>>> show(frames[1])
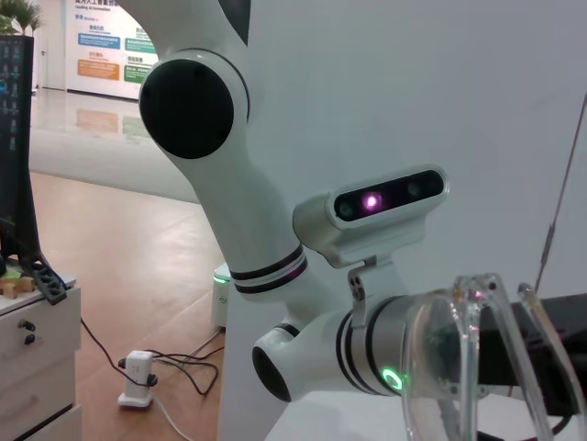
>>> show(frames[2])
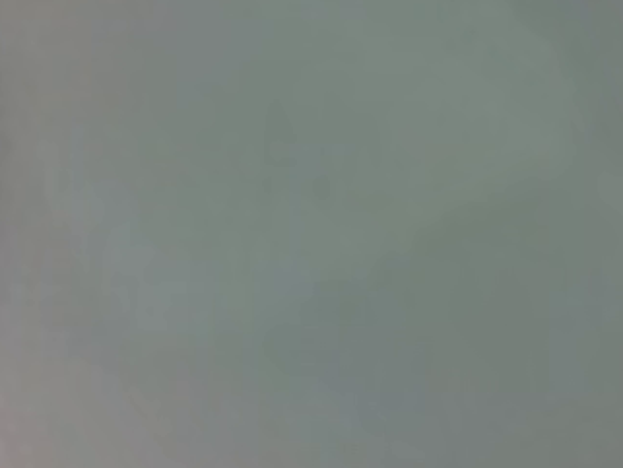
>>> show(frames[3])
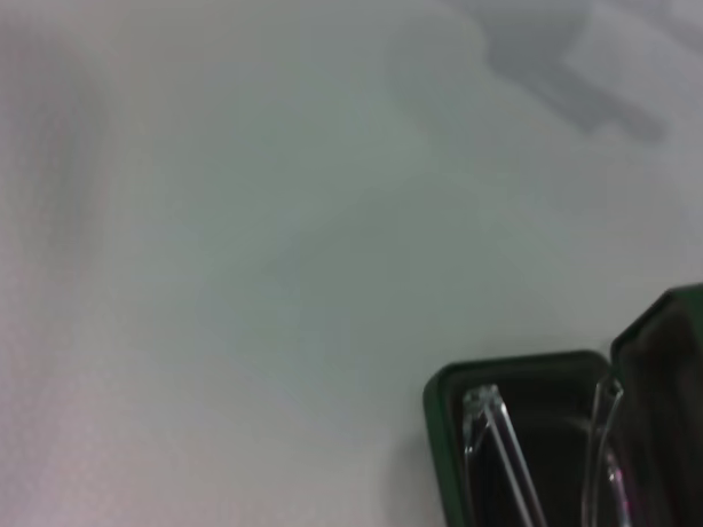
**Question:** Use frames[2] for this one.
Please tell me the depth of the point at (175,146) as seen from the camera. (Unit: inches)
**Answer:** 10.2in

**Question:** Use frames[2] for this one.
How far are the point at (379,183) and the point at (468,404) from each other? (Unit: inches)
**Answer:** 2.1in

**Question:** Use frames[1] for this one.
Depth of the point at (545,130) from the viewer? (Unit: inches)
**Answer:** 23.1in

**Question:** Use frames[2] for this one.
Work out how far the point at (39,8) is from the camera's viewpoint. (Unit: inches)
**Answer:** 10.7in

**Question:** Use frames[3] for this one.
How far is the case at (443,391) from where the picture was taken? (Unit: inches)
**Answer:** 8.8in

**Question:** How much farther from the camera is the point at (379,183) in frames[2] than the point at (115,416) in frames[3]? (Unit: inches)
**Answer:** 1.8in

